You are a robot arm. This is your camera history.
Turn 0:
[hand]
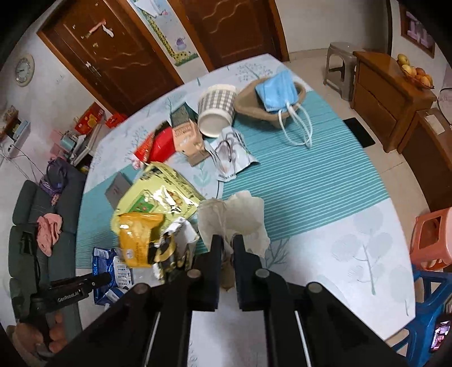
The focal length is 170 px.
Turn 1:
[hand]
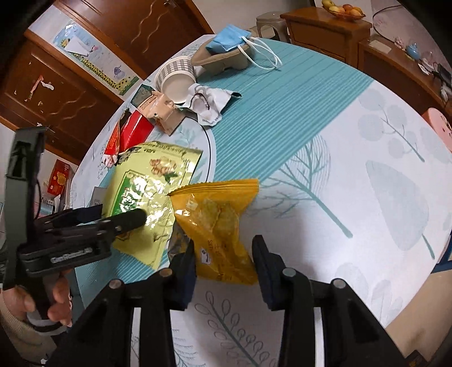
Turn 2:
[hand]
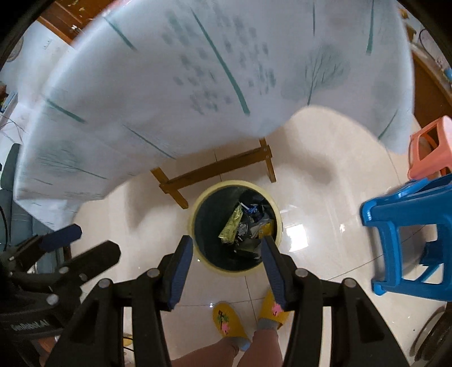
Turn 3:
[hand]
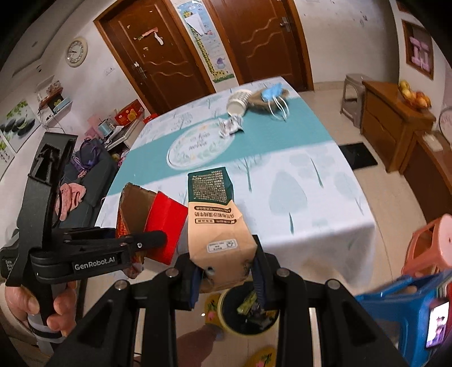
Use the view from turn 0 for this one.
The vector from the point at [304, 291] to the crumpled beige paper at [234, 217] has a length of 0.092 m.
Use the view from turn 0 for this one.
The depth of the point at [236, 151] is 0.229 m.
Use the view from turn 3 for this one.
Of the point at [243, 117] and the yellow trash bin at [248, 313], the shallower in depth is the point at [243, 117].
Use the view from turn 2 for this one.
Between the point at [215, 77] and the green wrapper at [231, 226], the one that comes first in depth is the point at [215, 77].
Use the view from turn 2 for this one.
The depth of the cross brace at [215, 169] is 0.564 m.
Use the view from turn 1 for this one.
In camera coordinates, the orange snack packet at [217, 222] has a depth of 0.105 m.
